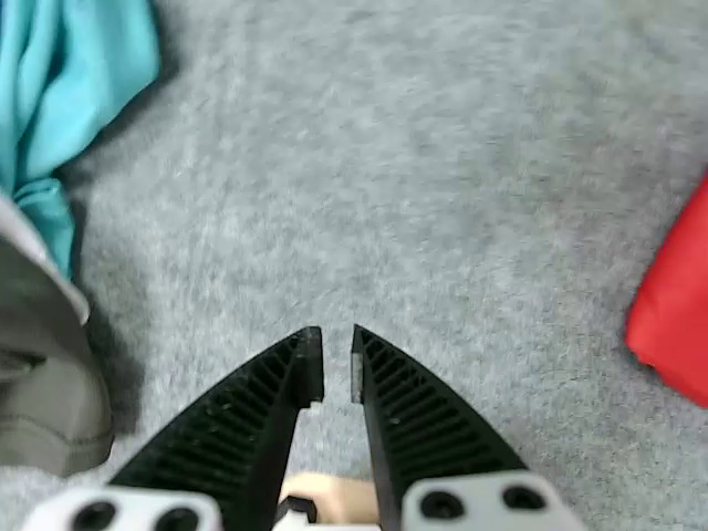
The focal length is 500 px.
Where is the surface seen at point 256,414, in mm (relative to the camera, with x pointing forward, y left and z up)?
(100, 17, -30)

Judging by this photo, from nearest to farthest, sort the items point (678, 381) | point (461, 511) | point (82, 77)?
point (461, 511), point (82, 77), point (678, 381)

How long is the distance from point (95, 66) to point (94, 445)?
162mm

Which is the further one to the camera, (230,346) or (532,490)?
(230,346)

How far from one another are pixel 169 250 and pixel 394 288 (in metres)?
0.106

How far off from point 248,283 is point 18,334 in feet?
0.302

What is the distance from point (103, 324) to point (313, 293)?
10.3 centimetres

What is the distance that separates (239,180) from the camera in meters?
0.226

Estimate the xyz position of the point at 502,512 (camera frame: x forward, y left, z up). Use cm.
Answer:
(7.1, -2.3, -3.5)

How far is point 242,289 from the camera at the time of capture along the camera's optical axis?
0.236 meters

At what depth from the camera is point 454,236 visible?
230 millimetres

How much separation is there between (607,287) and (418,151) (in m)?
0.108

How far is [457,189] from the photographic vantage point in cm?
22.5

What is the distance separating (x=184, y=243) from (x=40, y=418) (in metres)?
0.102

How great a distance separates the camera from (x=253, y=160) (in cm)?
22.4

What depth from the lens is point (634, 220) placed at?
0.742 ft

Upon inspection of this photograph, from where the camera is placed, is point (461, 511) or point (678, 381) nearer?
point (461, 511)

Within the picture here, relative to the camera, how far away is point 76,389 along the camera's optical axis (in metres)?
0.218

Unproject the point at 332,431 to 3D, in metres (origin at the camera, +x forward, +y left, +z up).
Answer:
(0.250, 0.004, -0.085)

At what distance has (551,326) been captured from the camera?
0.779ft

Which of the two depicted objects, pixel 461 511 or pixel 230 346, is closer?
pixel 461 511

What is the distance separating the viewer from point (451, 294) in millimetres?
235

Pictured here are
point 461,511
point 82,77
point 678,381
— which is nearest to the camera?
point 461,511
